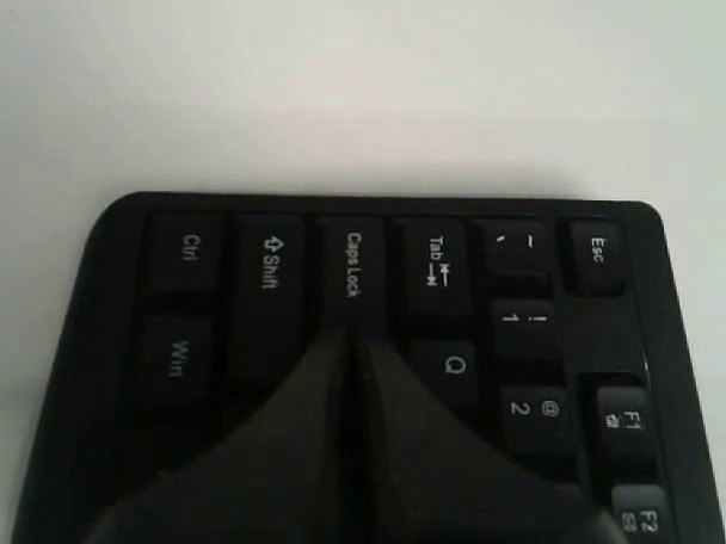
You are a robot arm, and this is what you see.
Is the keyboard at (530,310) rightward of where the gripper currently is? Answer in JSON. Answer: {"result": true}
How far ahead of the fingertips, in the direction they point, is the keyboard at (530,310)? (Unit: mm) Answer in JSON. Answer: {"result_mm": 14}
